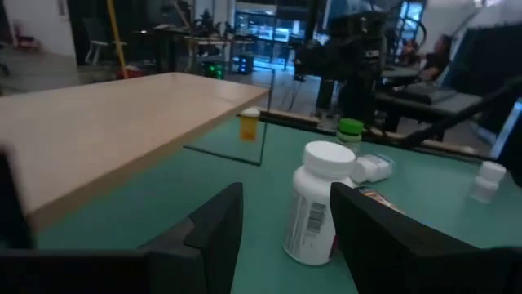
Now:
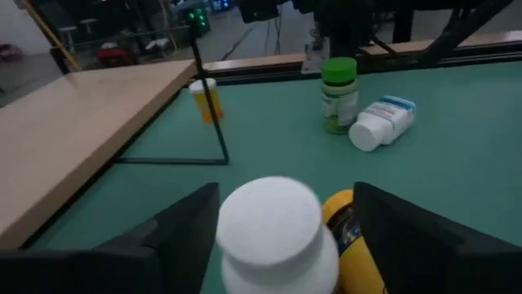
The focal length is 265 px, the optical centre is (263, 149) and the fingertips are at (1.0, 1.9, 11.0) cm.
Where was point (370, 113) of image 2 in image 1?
[366, 159]
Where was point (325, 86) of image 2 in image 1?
[339, 133]
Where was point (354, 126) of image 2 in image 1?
[354, 162]
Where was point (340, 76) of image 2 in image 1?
[352, 129]
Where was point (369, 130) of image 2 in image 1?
[364, 167]
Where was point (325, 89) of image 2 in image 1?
[339, 136]
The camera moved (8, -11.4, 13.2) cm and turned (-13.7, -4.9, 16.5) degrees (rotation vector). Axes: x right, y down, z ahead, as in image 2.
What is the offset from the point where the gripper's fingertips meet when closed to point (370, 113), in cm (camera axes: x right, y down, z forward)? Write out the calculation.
In image 1: (366, 159)
Lens distortion: small
Corrected for the turn = (366, 159) rotated by (13.7, 4.9, -16.5) degrees = (386, 59)
Shift in y = 59 - 113 = -54 px
Pixels from centre = 59 - 149 = -90 px
Depth = (focal length * move down - pixels from centre * move ahead) / shift = (265 * (-11.4) - (-90) * 13.2) / (-54) = (-3021 - (-1188)) / (-54) = -1833 / (-54) = 33.9 cm
Right of the camera: about 13.8 cm
Down from the camera: about -4.5 cm
From the fingertips = (right, down, depth) - fingertips = (13.8, -4.5, 33.9) - (1.0, 1.9, 11.0) = (12.8, -6.4, 22.9) cm
Would closing now pinch that exact spot? no
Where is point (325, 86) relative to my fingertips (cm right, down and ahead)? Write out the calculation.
In image 1: (339, 133)
Lens distortion: small
Corrected for the turn = (339, 133) rotated by (13.7, 4.9, -16.5) degrees = (351, 40)
Shift in y = 40 - 86 = -46 px
Pixels from centre = 40 - 149 = -109 px
Depth = (focal length * move down - pixels from centre * move ahead) / shift = (265 * (-11.4) - (-109) * 13.2) / (-46) = (-3021 - (-1438.8)) / (-46) = -1582.2 / (-46) = 34.4 cm
Right of the camera = (x - centre x) * depth / focal length = (325 - 263) * 34.4 / 265 = 8.0 cm
Down from the camera = (y - centre y) * depth / focal length = (86 - 149) * 34.4 / 265 = -8.2 cm
From the fingertips = (right, down, depth) - fingertips = (8.0, -8.2, 34.4) - (1.0, 1.9, 11.0) = (7.0, -10.1, 23.4) cm
Would closing now pinch that exact spot? no
